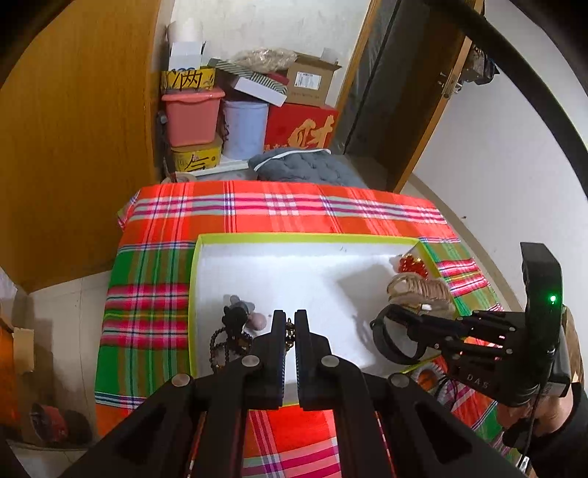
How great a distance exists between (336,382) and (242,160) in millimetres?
961

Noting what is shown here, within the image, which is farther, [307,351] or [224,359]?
[224,359]

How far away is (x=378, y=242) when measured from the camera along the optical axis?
26.7cm

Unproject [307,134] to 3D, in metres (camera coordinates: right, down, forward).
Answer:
(0.081, -0.623, 1.040)

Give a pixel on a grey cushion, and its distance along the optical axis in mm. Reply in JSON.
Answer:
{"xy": [305, 167], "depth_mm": 818}

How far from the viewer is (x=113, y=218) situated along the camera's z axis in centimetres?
52.4

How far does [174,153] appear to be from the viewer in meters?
0.683

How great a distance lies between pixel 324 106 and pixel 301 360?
1205 millimetres

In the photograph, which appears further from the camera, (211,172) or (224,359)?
(211,172)

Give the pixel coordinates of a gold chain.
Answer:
(290,331)

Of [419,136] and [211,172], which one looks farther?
[419,136]

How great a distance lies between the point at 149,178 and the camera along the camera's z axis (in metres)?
0.505

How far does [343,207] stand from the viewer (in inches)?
13.26

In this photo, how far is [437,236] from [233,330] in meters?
0.388

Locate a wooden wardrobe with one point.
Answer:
(74,129)

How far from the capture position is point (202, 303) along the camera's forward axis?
18.8 centimetres

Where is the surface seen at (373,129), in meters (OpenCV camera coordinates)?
(0.722, -1.121, 1.674)

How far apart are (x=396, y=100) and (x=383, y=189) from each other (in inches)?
35.20

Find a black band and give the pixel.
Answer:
[386,340]

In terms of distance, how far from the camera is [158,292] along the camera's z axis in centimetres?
18.7

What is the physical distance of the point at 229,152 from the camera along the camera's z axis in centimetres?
86.9
